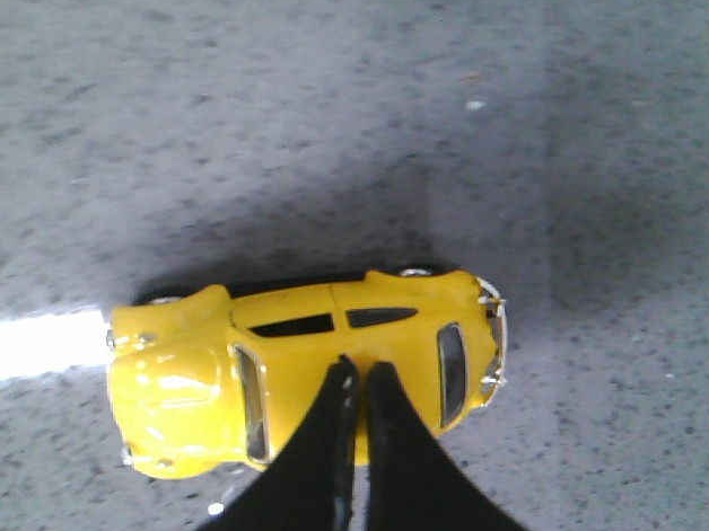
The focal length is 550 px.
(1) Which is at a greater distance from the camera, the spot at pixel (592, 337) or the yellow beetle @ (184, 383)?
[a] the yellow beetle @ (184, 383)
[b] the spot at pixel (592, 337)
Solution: b
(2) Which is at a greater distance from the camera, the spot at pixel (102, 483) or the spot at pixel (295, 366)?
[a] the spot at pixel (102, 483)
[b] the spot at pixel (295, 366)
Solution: a
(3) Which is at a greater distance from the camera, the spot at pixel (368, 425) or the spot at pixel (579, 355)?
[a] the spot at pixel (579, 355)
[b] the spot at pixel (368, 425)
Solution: a
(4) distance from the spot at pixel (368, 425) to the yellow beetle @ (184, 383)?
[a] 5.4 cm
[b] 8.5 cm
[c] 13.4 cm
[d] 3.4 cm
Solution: a
